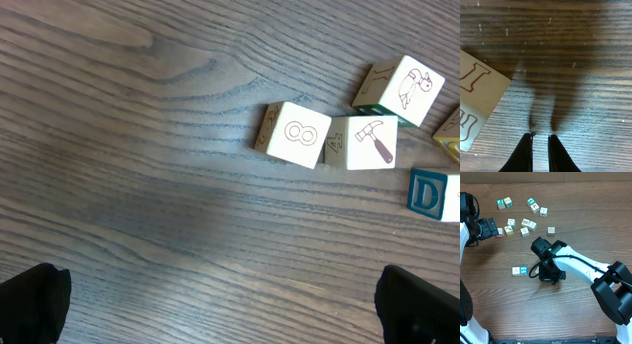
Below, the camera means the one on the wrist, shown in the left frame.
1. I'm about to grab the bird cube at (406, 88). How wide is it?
40mm
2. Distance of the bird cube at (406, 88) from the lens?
172mm
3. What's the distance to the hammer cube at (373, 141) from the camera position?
174mm
